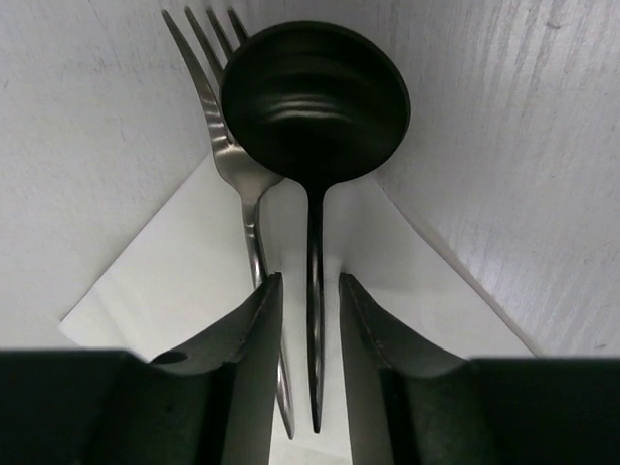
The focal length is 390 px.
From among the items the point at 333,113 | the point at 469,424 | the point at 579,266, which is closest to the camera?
the point at 469,424

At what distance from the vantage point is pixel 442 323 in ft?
0.51

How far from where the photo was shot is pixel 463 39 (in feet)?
0.33

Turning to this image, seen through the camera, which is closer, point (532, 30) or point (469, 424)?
point (469, 424)

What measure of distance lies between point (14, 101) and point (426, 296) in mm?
171

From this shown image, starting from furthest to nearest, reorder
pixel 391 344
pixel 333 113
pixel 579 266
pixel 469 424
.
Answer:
pixel 579 266 > pixel 333 113 > pixel 391 344 > pixel 469 424

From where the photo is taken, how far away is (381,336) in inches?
3.42

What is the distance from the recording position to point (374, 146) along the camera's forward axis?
0.11 metres

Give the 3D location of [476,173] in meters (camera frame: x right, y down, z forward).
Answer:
(0.051, -0.018, 0.119)

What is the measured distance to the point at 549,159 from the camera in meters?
0.11

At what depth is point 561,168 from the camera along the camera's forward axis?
112 millimetres

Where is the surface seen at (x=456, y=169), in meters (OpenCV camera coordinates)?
(0.045, -0.019, 0.120)

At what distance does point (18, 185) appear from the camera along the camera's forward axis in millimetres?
170

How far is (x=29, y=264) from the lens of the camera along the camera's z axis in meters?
0.20

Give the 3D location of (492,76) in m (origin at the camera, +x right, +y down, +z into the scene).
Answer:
(0.049, -0.042, 0.104)

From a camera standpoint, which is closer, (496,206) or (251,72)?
(251,72)

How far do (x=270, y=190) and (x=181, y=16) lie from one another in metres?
0.06

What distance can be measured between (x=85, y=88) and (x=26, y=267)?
0.386ft

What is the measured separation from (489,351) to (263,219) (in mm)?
106

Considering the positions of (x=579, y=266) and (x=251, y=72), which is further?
(x=579, y=266)

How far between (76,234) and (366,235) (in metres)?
0.13

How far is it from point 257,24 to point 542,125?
84 millimetres

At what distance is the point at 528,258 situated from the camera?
131mm
